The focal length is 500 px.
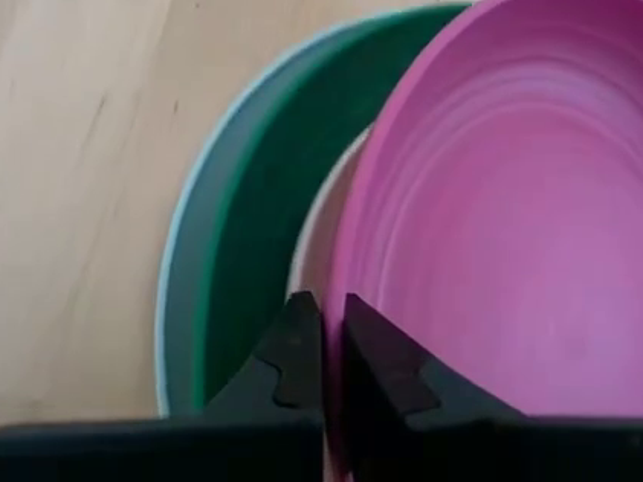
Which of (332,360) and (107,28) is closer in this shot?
(332,360)

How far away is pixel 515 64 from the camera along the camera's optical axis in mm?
151

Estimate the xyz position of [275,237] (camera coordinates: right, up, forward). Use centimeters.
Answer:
(-1.5, 0.1, 15.4)

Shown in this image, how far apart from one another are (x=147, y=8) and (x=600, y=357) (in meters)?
0.20

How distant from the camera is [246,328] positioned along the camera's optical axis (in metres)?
0.14

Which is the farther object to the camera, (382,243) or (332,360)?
(382,243)

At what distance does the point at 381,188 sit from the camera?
0.417 ft

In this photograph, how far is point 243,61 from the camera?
0.614 ft

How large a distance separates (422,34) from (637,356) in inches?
5.42

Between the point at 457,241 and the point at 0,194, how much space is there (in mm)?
136

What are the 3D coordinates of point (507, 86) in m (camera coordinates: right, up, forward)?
(0.055, 0.046, 0.153)

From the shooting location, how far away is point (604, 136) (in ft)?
0.57

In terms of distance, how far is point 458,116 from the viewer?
144 millimetres

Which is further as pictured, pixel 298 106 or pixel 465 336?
pixel 298 106

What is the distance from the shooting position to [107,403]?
13.7cm

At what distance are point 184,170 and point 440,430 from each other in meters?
0.13

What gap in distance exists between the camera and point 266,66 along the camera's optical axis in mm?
188
